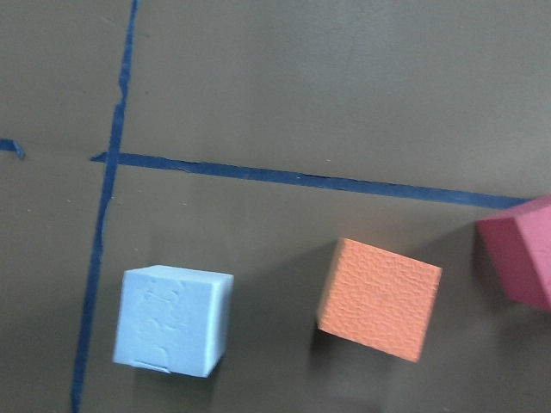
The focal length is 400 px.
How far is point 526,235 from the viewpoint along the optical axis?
0.242 m

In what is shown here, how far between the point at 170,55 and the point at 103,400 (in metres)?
0.284

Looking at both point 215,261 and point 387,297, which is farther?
point 215,261

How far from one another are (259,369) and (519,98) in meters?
0.290

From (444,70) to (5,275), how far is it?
15.50 inches

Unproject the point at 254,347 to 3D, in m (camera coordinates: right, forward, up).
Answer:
(-0.017, 0.307, -0.110)

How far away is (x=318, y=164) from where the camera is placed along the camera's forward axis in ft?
1.036

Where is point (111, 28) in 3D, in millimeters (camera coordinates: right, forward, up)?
(-141, 339, 151)

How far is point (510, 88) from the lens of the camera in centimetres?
30.9

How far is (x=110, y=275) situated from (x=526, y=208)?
0.311 metres

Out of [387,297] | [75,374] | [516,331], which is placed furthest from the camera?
[75,374]

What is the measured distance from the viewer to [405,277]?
0.808 feet

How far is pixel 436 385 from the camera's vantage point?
0.965 feet

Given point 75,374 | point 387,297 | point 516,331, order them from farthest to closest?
point 75,374, point 516,331, point 387,297

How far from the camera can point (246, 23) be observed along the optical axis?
330 millimetres

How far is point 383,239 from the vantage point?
306mm

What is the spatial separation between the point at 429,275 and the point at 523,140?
0.145 m

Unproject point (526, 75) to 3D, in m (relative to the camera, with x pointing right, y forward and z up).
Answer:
(0.195, 0.309, 0.101)

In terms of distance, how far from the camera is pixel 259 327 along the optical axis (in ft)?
1.012

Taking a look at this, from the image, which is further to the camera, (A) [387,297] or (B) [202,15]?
(B) [202,15]

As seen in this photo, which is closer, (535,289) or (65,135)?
(535,289)

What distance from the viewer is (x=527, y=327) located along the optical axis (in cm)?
29.2

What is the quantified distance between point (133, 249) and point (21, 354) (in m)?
0.125
